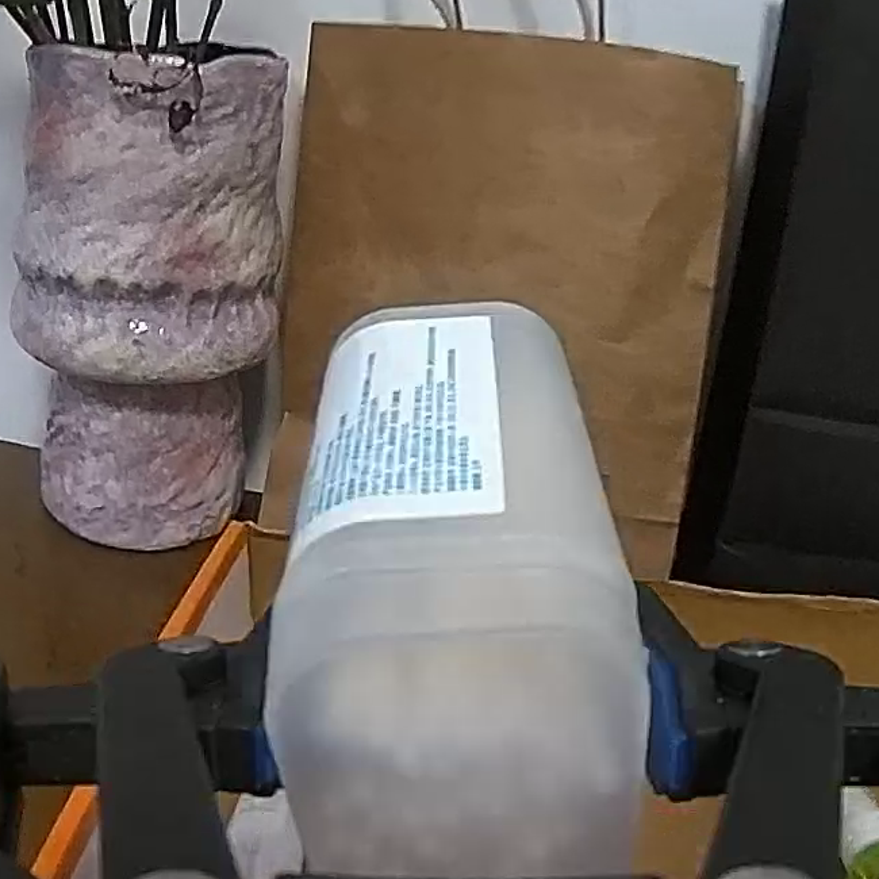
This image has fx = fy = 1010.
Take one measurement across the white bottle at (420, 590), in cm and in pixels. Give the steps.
Physical span ≈ 3.8 cm
Opposite edges: (279, 590), (633, 590)
Span in pixels = 633 - 279 = 354 px
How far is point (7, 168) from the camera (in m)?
0.548
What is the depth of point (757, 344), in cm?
41.5
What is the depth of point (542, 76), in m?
0.445
